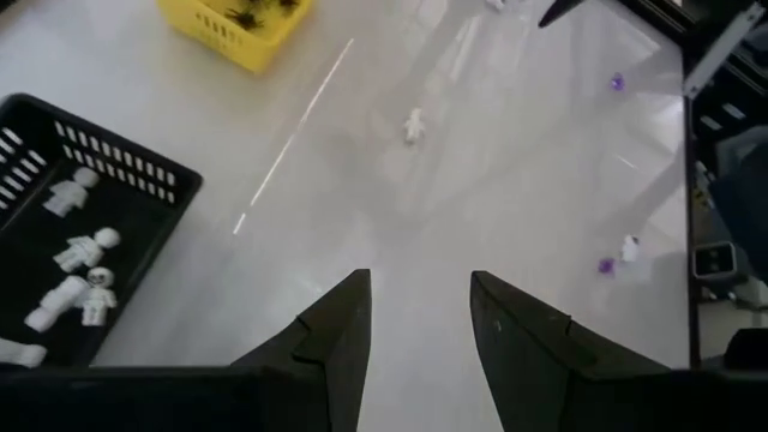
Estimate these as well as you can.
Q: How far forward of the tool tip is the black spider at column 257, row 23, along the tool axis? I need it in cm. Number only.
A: 29.9
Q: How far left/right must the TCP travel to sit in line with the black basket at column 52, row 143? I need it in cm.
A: left: 22.7
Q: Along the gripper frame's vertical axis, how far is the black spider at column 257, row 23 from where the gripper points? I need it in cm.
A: up: 10.4
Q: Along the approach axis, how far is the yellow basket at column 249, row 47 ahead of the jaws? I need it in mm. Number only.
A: 239
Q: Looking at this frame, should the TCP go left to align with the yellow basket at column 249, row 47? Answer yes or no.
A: yes
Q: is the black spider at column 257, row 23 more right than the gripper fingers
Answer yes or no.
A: no
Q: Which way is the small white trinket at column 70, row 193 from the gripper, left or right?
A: left
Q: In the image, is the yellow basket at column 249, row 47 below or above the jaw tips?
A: above
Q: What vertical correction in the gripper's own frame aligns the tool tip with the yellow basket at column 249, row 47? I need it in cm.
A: up: 7.9
